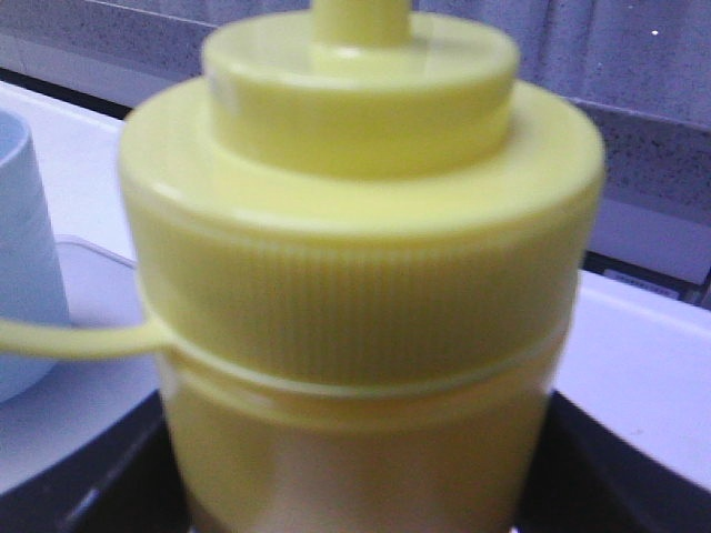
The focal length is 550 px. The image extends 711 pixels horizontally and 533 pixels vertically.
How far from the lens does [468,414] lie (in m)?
0.07

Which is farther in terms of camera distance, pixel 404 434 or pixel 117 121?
pixel 117 121

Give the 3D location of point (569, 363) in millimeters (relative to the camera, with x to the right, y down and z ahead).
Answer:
(103, 52, 261)

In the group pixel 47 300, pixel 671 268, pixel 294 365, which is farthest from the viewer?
pixel 671 268

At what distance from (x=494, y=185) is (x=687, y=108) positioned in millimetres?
261

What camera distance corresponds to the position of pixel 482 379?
66 mm

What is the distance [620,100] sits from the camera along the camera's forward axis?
275 millimetres

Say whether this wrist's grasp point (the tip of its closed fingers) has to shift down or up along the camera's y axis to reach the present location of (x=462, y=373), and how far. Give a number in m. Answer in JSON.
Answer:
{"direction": "up", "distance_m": 0.018}

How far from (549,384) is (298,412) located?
0.04 metres

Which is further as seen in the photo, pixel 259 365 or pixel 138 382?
pixel 138 382

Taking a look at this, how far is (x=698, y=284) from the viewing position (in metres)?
0.30

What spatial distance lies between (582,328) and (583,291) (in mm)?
31

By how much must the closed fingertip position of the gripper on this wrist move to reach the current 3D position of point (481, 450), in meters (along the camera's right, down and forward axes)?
(0.014, -0.007, -0.046)

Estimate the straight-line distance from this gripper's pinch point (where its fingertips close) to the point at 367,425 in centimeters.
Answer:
5.6

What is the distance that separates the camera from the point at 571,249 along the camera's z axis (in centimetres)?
7.3

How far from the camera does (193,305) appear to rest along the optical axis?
0.199ft

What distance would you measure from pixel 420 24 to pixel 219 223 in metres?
0.04

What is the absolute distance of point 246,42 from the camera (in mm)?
65

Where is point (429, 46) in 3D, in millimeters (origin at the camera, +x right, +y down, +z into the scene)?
(9, -25, 65)

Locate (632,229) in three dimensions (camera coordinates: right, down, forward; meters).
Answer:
(0.155, -0.013, 0.305)

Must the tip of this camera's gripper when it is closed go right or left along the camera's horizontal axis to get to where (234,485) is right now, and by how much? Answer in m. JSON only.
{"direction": "left", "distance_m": 0.018}

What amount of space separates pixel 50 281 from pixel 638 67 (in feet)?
1.05

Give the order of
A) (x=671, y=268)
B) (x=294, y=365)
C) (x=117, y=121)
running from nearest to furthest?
(x=294, y=365), (x=671, y=268), (x=117, y=121)

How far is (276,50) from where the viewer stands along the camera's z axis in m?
0.06

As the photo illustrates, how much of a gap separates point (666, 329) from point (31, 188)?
28.7 centimetres

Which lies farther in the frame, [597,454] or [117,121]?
[117,121]

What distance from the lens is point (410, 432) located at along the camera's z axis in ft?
0.21
